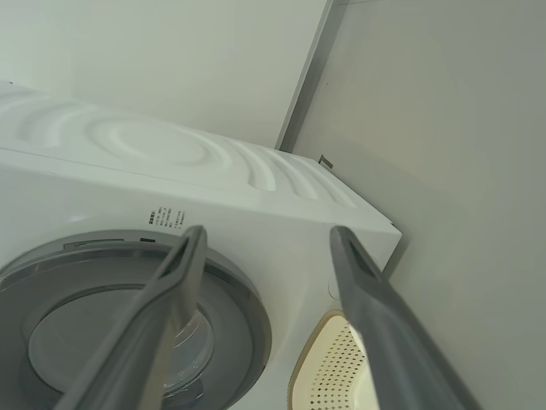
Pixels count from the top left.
Camera distance of the surface at (120, 238)?
(A) 254 millimetres (B) 376 millimetres
-> B
Estimate the distance that separates the surface at (295, 269) and the surface at (263, 365).
(A) 810 millimetres (B) 380 millimetres (C) 83 millimetres (D) 178 millimetres
-> D
Tell me how far into the scene the surface at (526, 306) sits, measured from the camera.
(A) 714 millimetres (B) 390 millimetres
-> B
Determine whether the surface at (172, 393) is positioned farther from the camera than the surface at (33, 263).
(A) No (B) Yes
-> B
Where along the depth axis is the surface at (263, 365), counting from the camera?
(A) 228 millimetres (B) 527 millimetres (C) 347 millimetres (D) 150 millimetres
-> B
